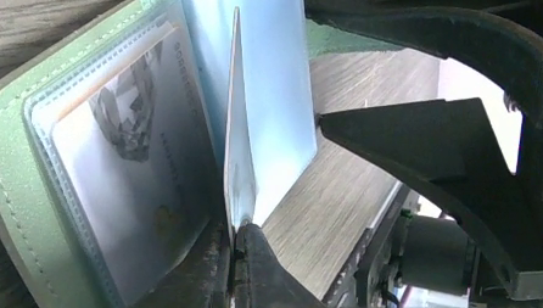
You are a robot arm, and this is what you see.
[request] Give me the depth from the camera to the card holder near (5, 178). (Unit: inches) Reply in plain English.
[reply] The estimated depth of the card holder near (5, 178) from the camera is 3.6 inches.
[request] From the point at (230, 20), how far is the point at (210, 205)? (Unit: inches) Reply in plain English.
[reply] The segment joining the point at (230, 20) and the point at (210, 205) has a length of 2.1 inches.
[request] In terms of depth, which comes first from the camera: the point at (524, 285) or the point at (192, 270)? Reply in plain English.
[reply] Of the point at (524, 285) and the point at (192, 270), nearest the camera position is the point at (192, 270).
